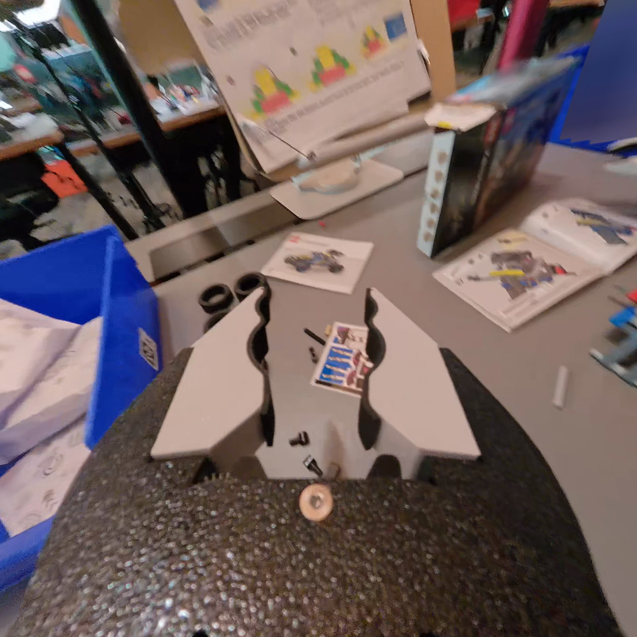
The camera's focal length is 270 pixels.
What's the straight distance from the blue bin at (124,293) over to the label at (148,348) in mm? Return JSON.
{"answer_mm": 59}
Estimate depth: the blue bin at (124,293). Use mm. Return JSON.
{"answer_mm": 265}
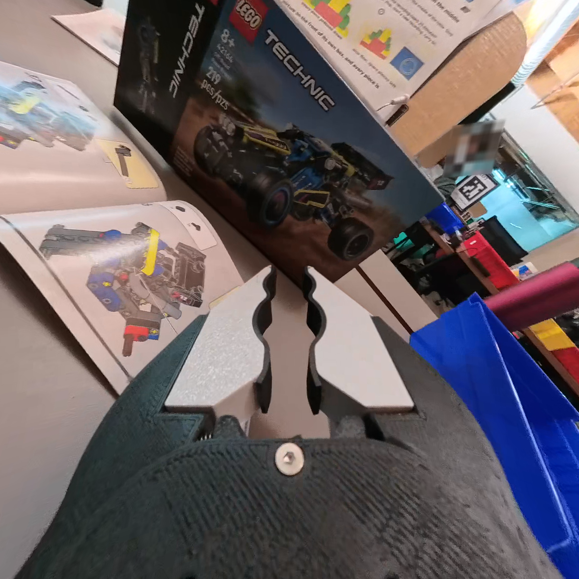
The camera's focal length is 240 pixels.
What's the straight distance from the white board at (376,37) over to the spot at pixel (153,336) in mm? Return JSON.
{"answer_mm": 394}
Estimate depth: the white board at (376,37). Use mm. Return JSON.
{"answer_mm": 283}
